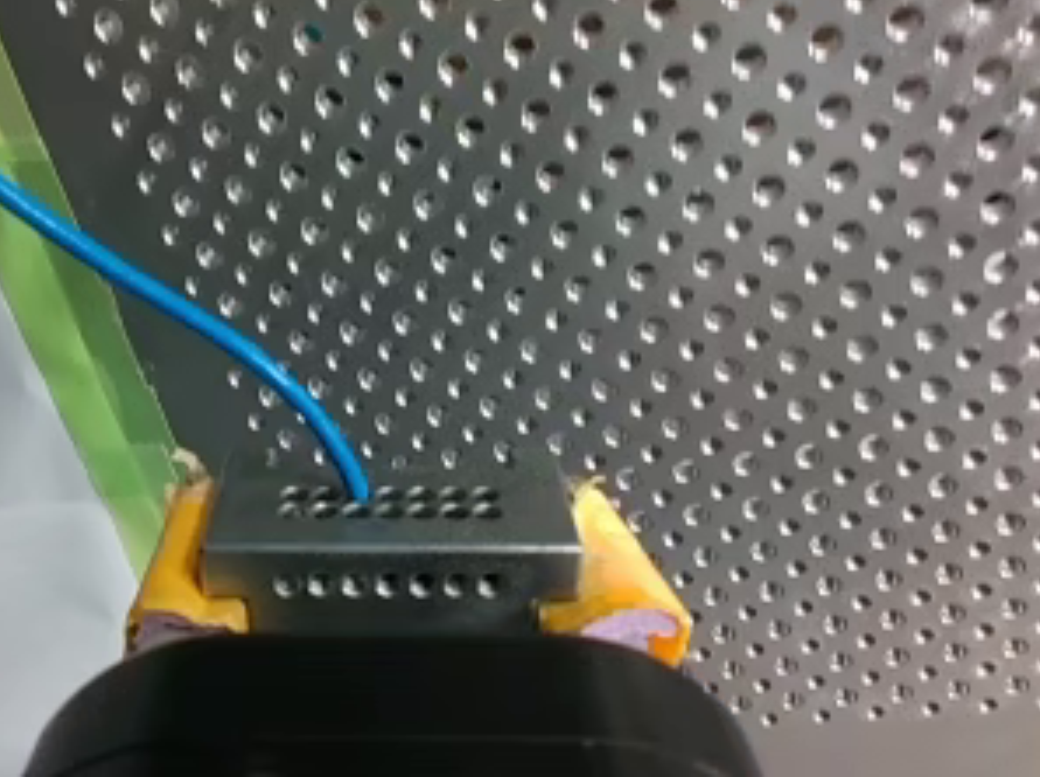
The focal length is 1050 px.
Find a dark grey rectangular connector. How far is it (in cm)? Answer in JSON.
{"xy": [435, 558], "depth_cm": 11.1}
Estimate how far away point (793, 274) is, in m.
0.33
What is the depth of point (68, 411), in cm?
41.5
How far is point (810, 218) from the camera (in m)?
0.32
